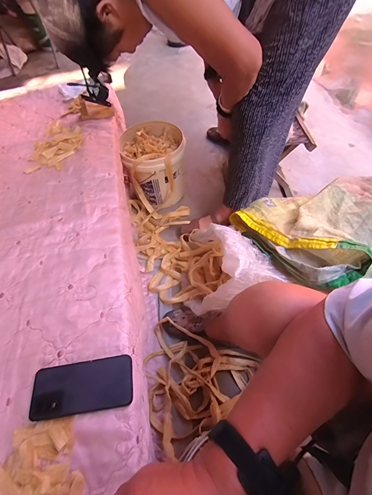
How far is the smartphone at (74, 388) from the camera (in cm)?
43.8
